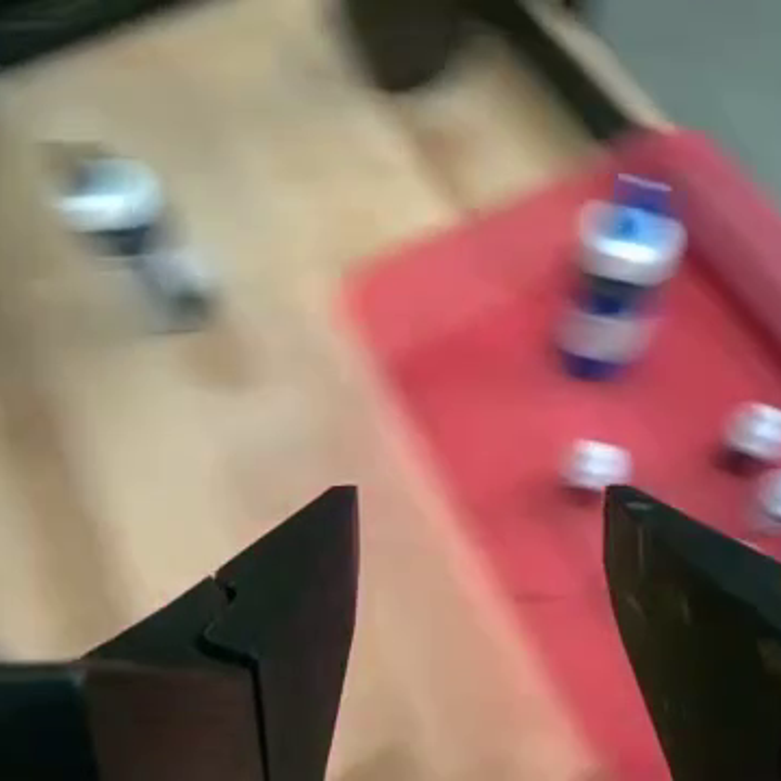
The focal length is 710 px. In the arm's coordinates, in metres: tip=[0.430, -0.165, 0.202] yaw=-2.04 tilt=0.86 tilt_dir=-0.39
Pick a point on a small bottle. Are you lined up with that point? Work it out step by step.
Small bottle: at (634, 231)
Spot straight below the gripper: (495, 673)
Error right in the picture ≈ 0.057 m
Error up in the picture ≈ 0.138 m
Picture right, in the arm's axes = (cos(yaw), sin(yaw)) = (cos(-2.04), sin(-2.04)) = (-0.452, -0.892)
Picture up, in the arm's axes = (-sin(yaw), cos(yaw)) = (0.892, -0.452)
Move = error right · picture right + error up · picture up = 0.057 · (-0.452, -0.892) + 0.138 · (0.892, -0.452) = (0.097, -0.113) m
New position = tip + move = (0.430, -0.165) + (0.097, -0.113) = (0.527, -0.278) m
Length of the move = √(0.097² + (-0.113)²) = 0.149 m
Lined up (within 0.02 m)? 0.149 ≥ 0.02, so no
